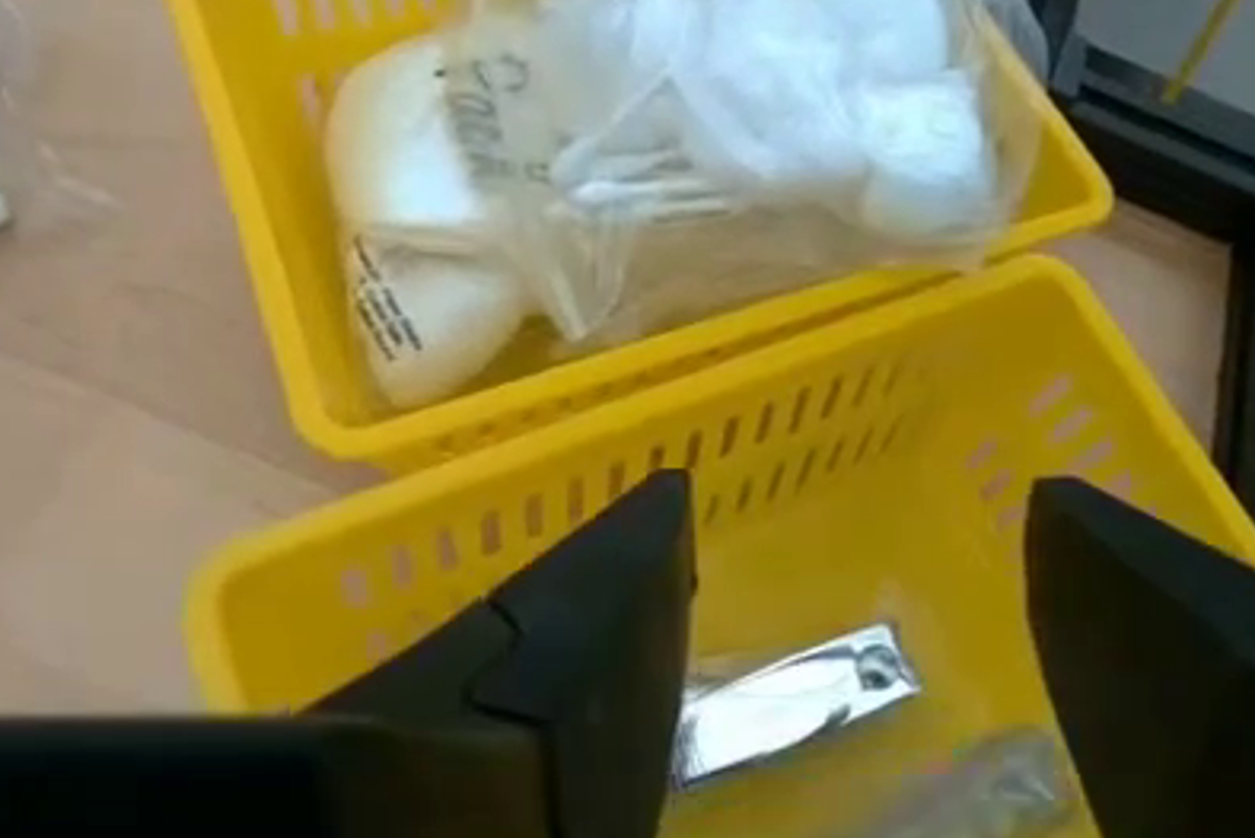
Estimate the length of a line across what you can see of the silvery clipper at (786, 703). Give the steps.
Real size ≈ 1.4 cm
Edge pixels: (772, 664), (801, 745)
Size in the image = √((801 − 772)² + (745 − 664)²) = 86 px
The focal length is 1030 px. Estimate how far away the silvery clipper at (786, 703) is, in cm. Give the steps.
Distance from the camera = focal length × real size / size in the image = 1030 × 1.4 / 86 = 16.8 cm
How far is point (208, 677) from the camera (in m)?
0.126
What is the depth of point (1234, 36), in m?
1.723
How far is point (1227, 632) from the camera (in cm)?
6.8
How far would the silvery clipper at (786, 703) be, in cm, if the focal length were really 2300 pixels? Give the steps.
Distance from the camera = focal length × real size / size in the image = 2300 × 1.4 / 86 = 37.4 cm
